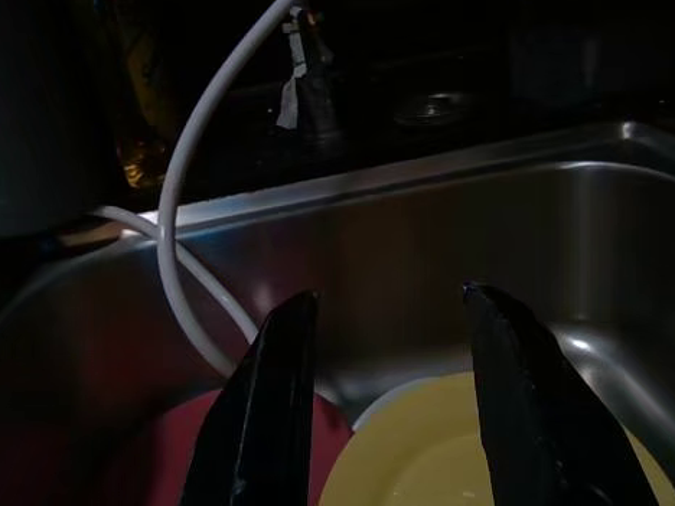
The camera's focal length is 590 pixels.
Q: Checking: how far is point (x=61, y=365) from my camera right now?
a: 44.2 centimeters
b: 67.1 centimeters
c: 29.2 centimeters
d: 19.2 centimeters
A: a: 44.2 centimeters
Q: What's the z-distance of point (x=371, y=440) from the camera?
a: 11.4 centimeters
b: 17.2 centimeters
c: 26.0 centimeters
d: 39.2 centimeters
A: d: 39.2 centimeters
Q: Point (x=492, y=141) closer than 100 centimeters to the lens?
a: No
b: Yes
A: b: Yes
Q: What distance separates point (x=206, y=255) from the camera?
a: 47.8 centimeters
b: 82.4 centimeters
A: a: 47.8 centimeters
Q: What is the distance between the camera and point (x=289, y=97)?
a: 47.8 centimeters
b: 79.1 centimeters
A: a: 47.8 centimeters
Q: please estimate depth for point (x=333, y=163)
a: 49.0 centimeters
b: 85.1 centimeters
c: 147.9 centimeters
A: a: 49.0 centimeters
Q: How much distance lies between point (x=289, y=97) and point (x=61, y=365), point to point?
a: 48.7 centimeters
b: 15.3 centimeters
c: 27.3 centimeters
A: c: 27.3 centimeters
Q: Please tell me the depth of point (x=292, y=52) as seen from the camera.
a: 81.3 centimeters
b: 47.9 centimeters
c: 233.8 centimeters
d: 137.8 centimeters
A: b: 47.9 centimeters
